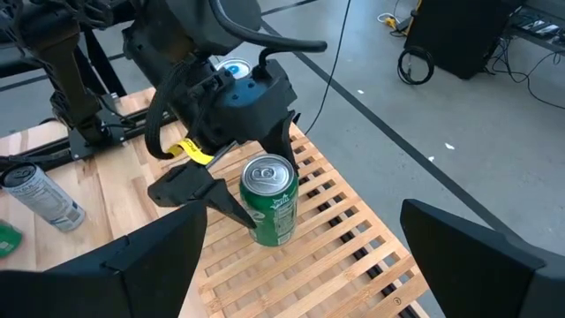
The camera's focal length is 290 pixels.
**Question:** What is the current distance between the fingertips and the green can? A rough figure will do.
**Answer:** 19 cm

